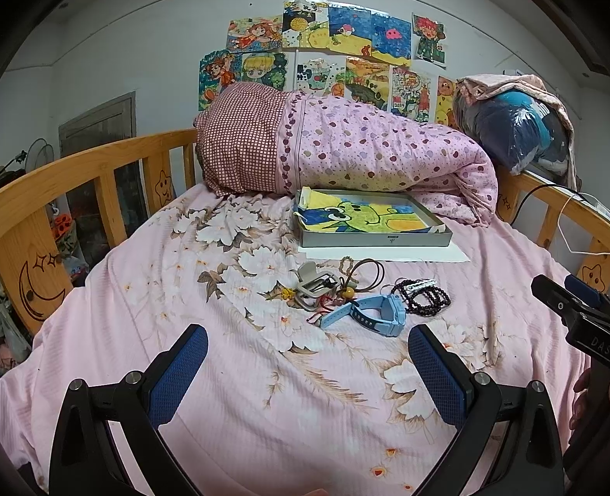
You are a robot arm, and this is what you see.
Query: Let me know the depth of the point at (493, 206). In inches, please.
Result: 21.7
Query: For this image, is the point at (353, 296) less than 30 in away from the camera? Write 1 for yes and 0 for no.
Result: 1
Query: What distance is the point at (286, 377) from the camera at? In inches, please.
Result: 8.2
